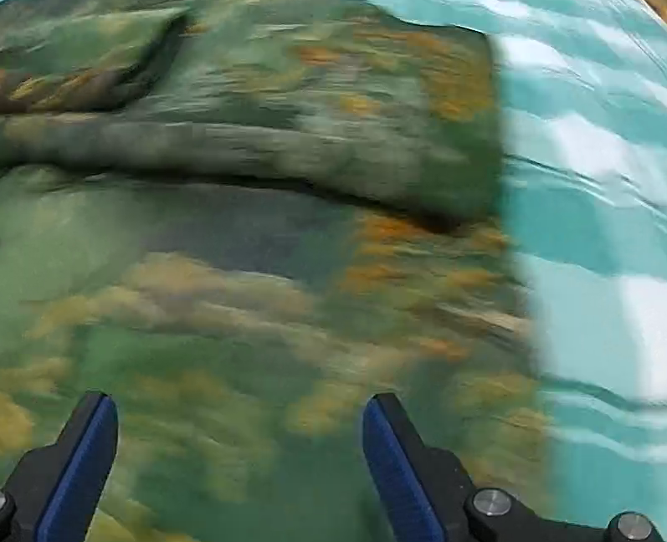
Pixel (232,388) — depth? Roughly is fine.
About 17 cm.
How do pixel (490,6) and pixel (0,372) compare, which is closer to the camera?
Pixel (0,372).
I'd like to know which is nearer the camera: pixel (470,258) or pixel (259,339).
Pixel (259,339).
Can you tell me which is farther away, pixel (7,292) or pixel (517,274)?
Pixel (517,274).
